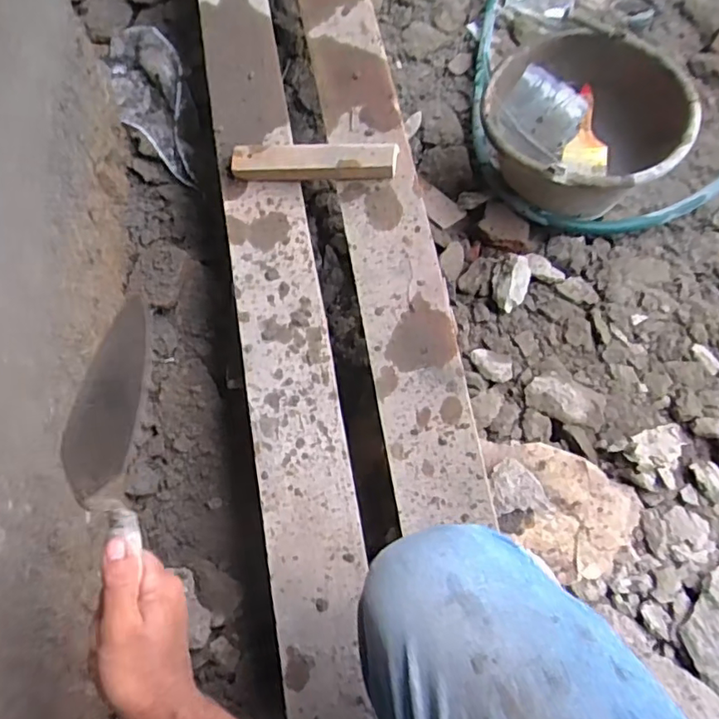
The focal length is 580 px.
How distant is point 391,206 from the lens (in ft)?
2.503

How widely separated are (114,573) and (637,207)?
3.116 ft

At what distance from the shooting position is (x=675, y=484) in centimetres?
71.9

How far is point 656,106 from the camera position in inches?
33.32

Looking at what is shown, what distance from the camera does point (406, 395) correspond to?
0.708m

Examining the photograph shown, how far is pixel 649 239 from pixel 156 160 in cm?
83.8

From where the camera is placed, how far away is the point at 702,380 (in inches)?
32.04

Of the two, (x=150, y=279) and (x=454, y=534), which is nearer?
(x=454, y=534)

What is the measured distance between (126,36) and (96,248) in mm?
548

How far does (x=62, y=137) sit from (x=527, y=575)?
29.59 inches

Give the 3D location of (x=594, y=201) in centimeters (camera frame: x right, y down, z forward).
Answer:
(35.3, -23.9, 87.6)

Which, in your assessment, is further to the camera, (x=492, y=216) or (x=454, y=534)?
(x=492, y=216)

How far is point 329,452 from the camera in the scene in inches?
27.57

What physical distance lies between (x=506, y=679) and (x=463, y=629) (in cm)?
3.6

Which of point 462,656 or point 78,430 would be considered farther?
point 78,430

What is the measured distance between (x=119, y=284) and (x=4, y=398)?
0.352 metres

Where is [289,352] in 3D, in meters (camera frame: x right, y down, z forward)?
(-0.089, -0.009, 0.731)

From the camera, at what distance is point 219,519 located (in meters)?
0.815

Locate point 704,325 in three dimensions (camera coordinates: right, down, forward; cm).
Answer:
(50.3, -5.1, 86.7)

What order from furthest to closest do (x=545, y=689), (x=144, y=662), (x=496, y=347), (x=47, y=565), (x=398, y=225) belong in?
(x=496, y=347)
(x=398, y=225)
(x=47, y=565)
(x=144, y=662)
(x=545, y=689)

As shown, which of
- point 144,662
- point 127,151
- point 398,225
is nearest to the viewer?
point 144,662

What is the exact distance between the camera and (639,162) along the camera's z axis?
2.895 feet

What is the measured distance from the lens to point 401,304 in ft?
2.405
